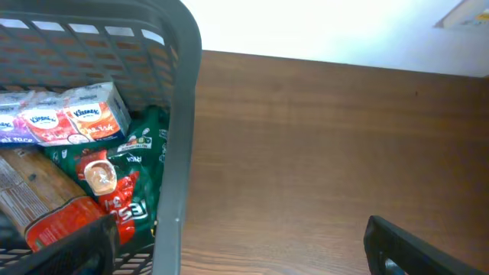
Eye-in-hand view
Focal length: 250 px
Q: In this picture, the basket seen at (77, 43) is left of the gripper or right?
A: To center on the basket, the arm must translate left.
Q: Say whether the green bag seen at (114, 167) is left of the gripper. True or false?
A: True
Q: How much reach is still needed along the approach axis to get level with the basket, in centimetres?
A: In the gripper's forward direction, the gap from the tips to the basket measures 22.7 cm.
Q: How far does the arm still need to advance before the fingertips are even with the green bag, in centimetres?
A: The gripper's remaining advance to be level with the green bag is 21.4 cm.
